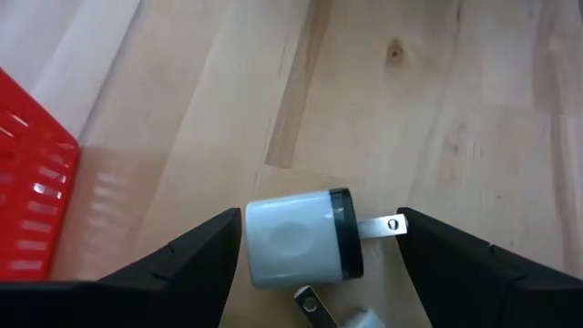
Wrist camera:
<question>How distant is the white plug charger at pixel (296, 239) from the gripper fingertips? No need to be exact.</question>
<answer>Approx. 1 inch</answer>
